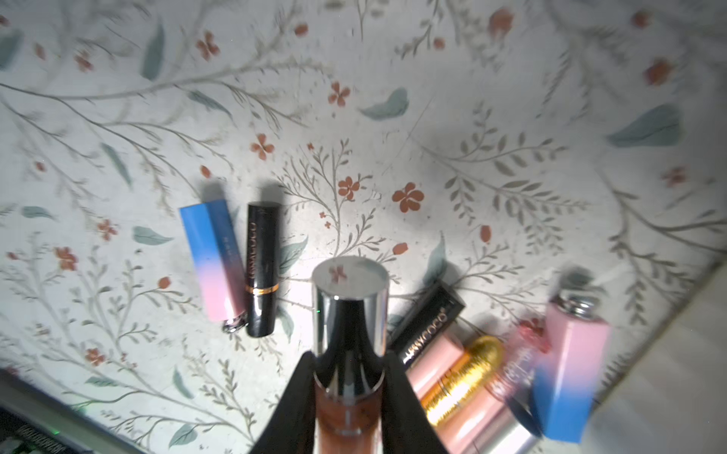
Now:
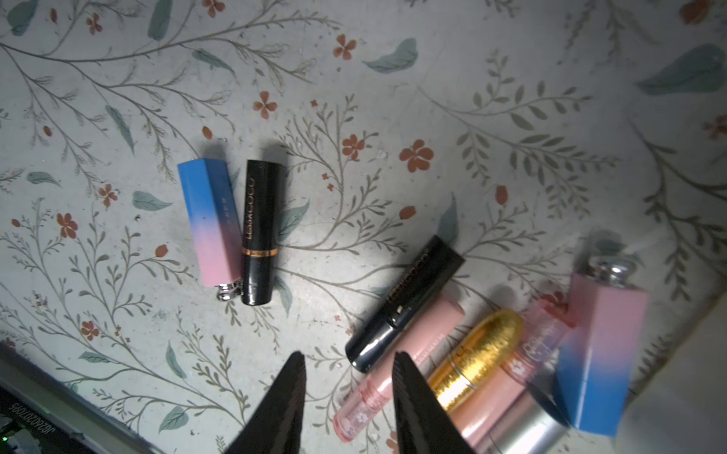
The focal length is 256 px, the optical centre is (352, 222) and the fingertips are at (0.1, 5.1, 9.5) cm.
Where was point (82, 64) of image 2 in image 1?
[73, 101]
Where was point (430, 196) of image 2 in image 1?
[421, 234]
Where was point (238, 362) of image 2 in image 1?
[243, 383]
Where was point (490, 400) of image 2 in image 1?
[474, 416]
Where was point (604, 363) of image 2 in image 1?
[572, 383]
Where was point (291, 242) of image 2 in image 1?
[292, 275]
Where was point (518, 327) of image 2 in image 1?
[499, 352]
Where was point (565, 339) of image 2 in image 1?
[539, 362]
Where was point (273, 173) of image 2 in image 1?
[273, 214]
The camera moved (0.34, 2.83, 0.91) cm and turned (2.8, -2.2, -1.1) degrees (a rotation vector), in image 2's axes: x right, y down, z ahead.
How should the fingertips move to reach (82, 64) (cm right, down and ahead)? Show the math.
Match in image 1: (73, 101)
Lens distortion: small
Corrected for the turn = (73, 101) rotated by (-2.8, 2.2, 1.1) degrees = (101, 115)
Parallax in y = 115 − 64 = 51 px
Pixels from centre = 115 − 222 = -107 px
Depth = (focal length × move down − pixels from centre × move ahead) ÷ parallax = (256 × 2.83 − (-107) × 0.91) ÷ 51 = (724.48 − (-97.37)) ÷ 51 = 821.85 ÷ 51 = 16.1 cm
Right of the camera ≈ -17.1 cm
Down from the camera ≈ -9.3 cm
Offset = (right, down, depth) − fingertips = (-17.1, -9.3, 16.1) − (0.1, 5.1, 9.5) = (-17.2, -14.4, 6.6) cm
Would the fingertips close on that exact spot? no
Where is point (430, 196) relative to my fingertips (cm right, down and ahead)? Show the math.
Match in image 1: (421, 234)
Lens distortion: small
Corrected for the turn = (421, 234) rotated by (-2.8, 2.2, 1.1) degrees = (432, 248)
Parallax in y = 248 − 196 = 52 px
Pixels from centre = 248 − 222 = 26 px
Depth = (focal length × move down − pixels from centre × move ahead) ÷ parallax = (256 × 2.83 − 26 × 0.91) ÷ 52 = (724.48 − 23.66) ÷ 52 = 700.82 ÷ 52 = 13.5 cm
Right of the camera = (x − centre x) × depth ÷ focal length = (430 − 352) × 13.5 ÷ 256 = 4.1 cm
Down from the camera = (y − centre y) × depth ÷ focal length = (196 − 222) × 13.5 ÷ 256 = -1.4 cm
Offset = (right, down, depth) − fingertips = (4.1, -1.4, 13.5) − (0.1, 5.1, 9.5) = (4.0, -6.5, 4.0) cm
Would the fingertips close on that exact spot? no
